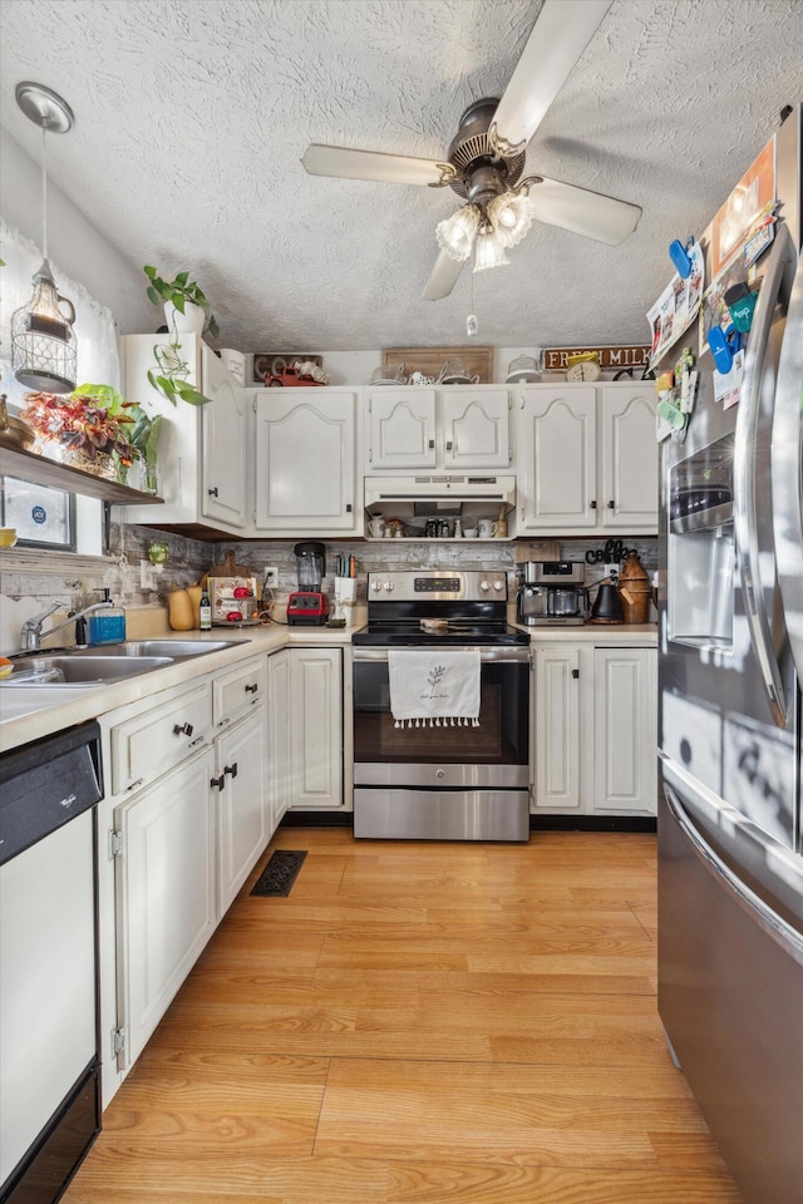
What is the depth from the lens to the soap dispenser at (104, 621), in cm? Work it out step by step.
Opposite edges: (106, 589), (106, 645)
Real size parallel to the image plane: about 20.4 cm
Apparent size = 645 - 589 = 56 px
Focal length: about 530 px
Depth = focal length * real size / apparent size = 530 * 20.4 / 56 = 193.1 cm
